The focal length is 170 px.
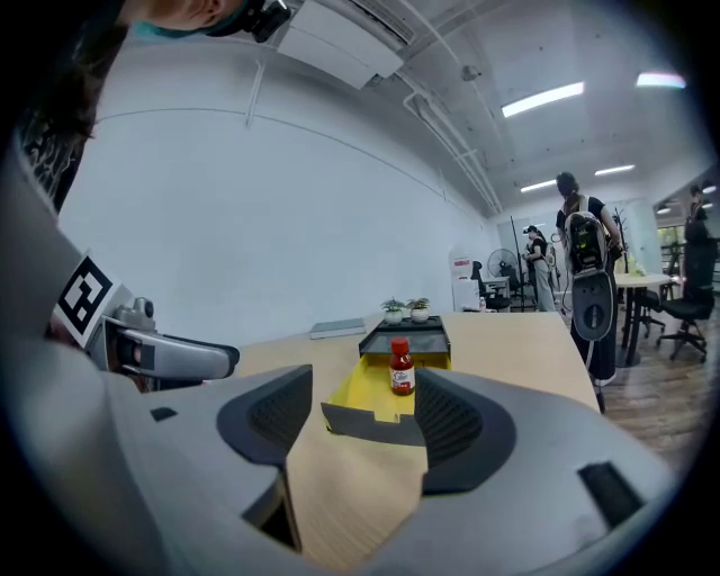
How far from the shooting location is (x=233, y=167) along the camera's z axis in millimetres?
689

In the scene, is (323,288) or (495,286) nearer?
(323,288)

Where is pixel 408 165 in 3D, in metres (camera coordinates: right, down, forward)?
(0.607, -1.498, 1.834)

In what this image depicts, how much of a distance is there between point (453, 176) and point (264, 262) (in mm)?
4050

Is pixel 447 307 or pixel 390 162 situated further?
pixel 447 307

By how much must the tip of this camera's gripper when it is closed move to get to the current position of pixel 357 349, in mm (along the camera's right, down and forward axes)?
(-5, 173, 466)

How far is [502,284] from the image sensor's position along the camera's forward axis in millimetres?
2771

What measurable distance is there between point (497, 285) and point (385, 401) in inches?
146.23

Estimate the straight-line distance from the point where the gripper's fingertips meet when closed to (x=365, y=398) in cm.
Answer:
24.9

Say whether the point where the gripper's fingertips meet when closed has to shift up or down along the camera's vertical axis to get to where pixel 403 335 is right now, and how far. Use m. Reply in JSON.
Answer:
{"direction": "down", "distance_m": 0.091}

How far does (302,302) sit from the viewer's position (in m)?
0.905

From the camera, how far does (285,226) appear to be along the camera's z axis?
0.873 m

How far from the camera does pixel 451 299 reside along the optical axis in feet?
7.221

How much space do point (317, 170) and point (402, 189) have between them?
100.1 centimetres

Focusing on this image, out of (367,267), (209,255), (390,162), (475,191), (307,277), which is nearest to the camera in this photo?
(209,255)

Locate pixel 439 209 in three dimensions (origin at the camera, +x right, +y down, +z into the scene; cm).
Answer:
(114.3, -109.5, 222.1)

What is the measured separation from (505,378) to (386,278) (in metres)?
1.127

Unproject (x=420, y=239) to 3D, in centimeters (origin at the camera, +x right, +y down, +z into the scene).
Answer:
(65.1, -50.4, 176.5)

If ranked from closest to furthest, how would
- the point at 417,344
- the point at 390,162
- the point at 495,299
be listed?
the point at 417,344, the point at 390,162, the point at 495,299

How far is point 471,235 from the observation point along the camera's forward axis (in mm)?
3264

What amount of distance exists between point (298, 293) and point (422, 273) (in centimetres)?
130.1

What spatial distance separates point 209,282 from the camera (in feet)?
2.045

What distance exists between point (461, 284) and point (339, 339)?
2.131 metres

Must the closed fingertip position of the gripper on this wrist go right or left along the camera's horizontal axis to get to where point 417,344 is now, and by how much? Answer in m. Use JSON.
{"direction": "right", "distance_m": 0.145}

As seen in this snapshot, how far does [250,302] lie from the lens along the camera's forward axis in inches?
28.98

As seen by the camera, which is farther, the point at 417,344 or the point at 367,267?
the point at 367,267

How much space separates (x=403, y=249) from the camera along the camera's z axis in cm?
153.9
